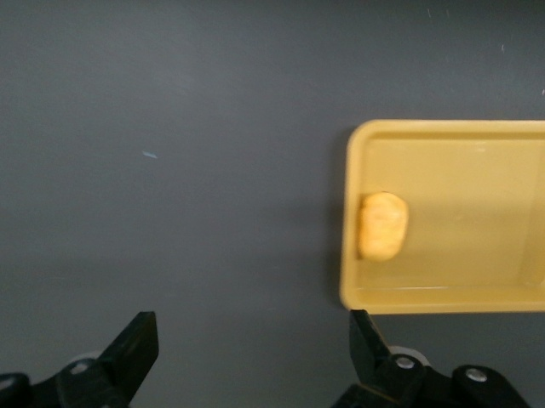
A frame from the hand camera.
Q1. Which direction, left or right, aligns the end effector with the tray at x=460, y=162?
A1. right

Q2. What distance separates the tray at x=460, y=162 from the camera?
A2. 0.431 m

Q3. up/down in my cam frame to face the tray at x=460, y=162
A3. up

